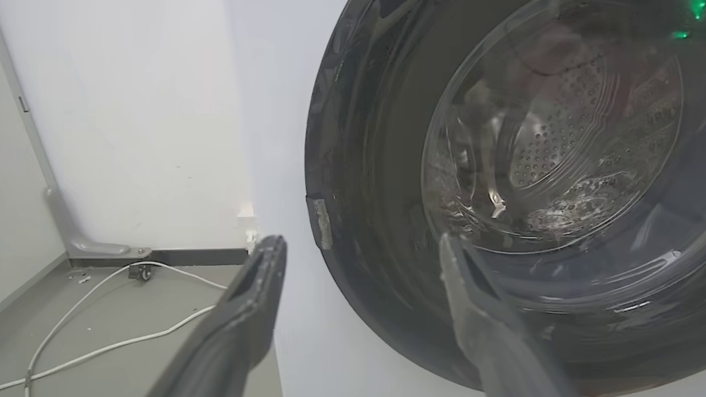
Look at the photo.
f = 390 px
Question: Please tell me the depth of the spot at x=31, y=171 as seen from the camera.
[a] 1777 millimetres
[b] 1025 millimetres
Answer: b

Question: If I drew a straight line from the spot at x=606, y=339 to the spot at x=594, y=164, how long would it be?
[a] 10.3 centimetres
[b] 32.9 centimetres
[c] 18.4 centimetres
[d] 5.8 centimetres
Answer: c

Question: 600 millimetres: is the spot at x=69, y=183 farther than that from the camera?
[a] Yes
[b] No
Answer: a

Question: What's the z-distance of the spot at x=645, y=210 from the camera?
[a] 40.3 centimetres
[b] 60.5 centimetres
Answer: a

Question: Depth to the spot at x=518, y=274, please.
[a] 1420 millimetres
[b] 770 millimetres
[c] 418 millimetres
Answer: c

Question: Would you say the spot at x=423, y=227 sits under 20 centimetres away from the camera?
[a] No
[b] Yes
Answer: a

